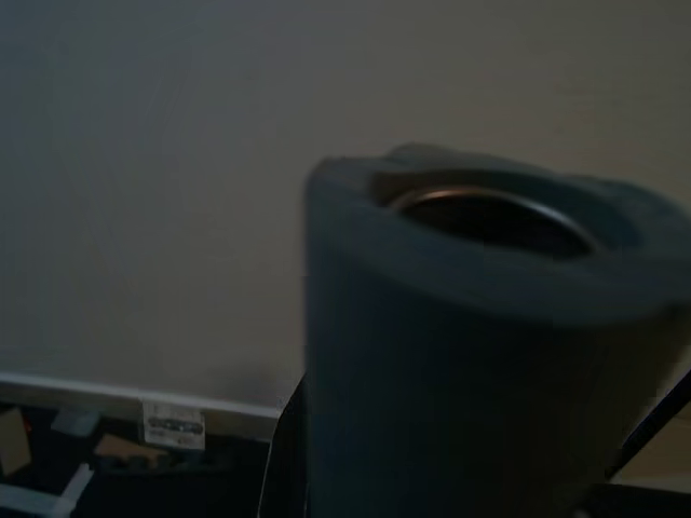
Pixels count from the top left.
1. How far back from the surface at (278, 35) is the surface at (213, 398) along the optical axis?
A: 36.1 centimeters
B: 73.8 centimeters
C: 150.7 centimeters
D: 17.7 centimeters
A
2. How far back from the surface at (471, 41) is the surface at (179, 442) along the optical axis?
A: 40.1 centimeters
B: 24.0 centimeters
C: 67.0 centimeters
A
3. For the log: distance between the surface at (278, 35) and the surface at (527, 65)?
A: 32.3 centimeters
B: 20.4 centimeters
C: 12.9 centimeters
B
